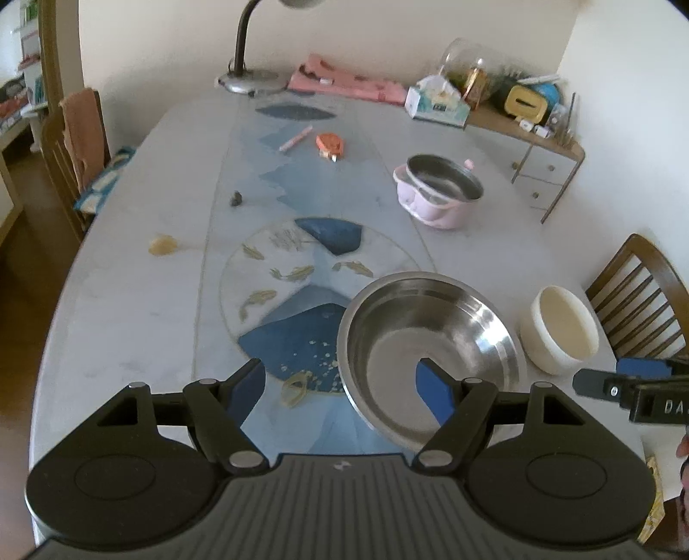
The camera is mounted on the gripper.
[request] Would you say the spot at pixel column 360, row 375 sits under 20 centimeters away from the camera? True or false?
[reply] false
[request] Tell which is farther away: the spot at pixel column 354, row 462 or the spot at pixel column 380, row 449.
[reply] the spot at pixel column 380, row 449
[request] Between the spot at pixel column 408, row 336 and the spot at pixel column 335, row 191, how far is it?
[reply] approximately 25.9 centimeters
